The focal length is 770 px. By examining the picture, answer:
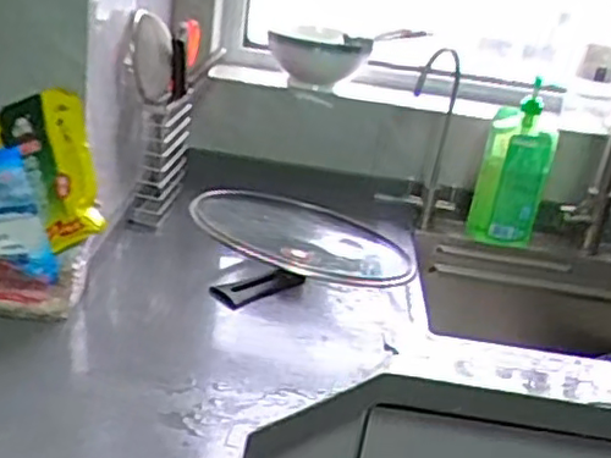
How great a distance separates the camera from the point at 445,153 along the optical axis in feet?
4.754

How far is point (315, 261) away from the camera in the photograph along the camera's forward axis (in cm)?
107.8

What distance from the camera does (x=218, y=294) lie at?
1024 mm

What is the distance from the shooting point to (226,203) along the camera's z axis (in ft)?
3.774

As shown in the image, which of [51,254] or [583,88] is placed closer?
[51,254]

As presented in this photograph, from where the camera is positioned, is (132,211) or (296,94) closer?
(132,211)

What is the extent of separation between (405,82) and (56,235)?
0.829 m

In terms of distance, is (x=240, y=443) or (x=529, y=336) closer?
(x=240, y=443)

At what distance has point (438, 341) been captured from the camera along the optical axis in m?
1.005

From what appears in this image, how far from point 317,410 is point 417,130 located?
2.324 ft

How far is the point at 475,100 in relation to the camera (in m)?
1.465

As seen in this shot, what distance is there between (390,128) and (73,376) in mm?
762

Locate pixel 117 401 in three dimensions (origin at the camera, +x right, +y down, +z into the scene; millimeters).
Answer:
(-198, 182, 798)

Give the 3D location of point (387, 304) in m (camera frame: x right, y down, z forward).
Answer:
(0.117, 0.108, 1.098)

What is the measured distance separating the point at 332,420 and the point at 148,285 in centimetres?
43.0

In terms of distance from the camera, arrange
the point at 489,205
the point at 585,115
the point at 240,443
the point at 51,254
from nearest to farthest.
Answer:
the point at 240,443, the point at 51,254, the point at 489,205, the point at 585,115

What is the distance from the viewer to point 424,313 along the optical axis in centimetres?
105.9

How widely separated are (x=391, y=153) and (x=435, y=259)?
0.713 ft

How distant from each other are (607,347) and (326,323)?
646mm

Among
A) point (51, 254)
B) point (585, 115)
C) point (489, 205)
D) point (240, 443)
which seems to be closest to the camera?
point (240, 443)

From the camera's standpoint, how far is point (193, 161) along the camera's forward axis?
1.323 meters

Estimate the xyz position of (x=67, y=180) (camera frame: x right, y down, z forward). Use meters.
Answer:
(-0.286, -0.059, 0.910)

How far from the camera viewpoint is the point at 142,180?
115.8 cm
